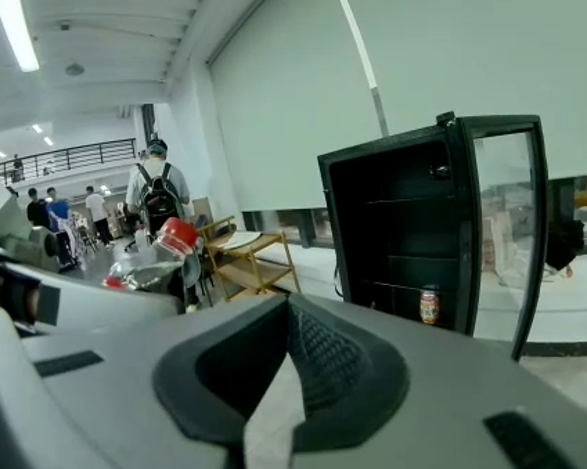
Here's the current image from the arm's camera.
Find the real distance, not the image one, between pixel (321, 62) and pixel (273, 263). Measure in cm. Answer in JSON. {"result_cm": 135.8}
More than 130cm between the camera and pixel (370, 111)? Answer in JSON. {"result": false}
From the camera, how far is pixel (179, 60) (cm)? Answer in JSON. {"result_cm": 183.3}
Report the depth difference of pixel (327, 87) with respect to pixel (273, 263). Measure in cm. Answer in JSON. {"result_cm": -40.0}
